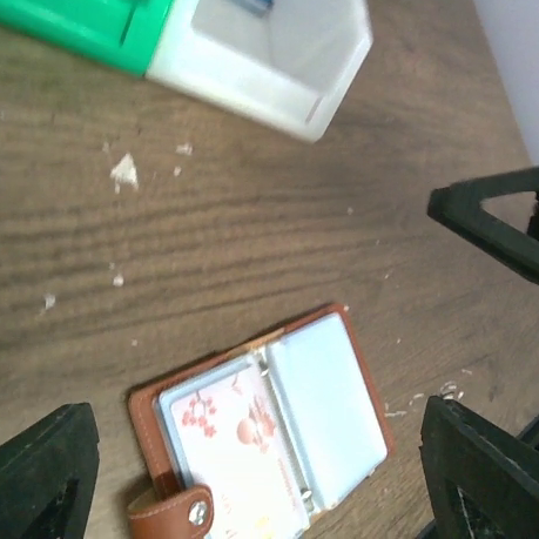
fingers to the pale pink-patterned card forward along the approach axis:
97 mm
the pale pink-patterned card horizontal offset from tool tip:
left 15 mm
